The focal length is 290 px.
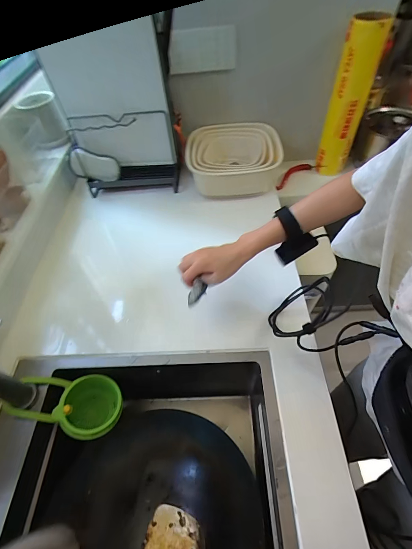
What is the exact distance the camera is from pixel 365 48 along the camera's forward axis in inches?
24.47

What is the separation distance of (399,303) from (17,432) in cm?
69.3

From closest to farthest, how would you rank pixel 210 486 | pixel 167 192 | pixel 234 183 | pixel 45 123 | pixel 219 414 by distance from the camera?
1. pixel 210 486
2. pixel 219 414
3. pixel 234 183
4. pixel 167 192
5. pixel 45 123

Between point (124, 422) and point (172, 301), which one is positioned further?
point (172, 301)

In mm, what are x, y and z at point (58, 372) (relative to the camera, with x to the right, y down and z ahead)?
(-272, 181, 526)

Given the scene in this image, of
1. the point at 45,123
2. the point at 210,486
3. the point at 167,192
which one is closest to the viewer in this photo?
the point at 210,486

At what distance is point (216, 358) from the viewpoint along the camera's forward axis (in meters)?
0.52

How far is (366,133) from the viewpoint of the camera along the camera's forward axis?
89.0 centimetres

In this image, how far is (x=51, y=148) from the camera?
0.83 metres

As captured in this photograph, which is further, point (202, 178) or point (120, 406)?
point (202, 178)

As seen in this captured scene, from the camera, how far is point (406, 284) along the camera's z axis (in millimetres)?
282

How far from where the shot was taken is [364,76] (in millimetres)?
666

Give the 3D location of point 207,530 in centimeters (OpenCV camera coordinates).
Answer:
(0.2, 41.5, 45.8)

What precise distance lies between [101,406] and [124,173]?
60.1cm

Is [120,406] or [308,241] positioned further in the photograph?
[120,406]

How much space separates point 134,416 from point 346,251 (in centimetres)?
49.1

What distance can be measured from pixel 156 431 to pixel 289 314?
1.142 ft

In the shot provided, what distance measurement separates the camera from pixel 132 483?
0.50m

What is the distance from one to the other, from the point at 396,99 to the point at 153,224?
0.87 metres

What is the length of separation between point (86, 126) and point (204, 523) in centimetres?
86.2

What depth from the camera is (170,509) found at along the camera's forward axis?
18.03 inches

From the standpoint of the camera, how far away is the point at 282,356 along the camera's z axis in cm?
50.6

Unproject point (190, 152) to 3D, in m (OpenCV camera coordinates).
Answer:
(-0.043, -0.334, 0.786)
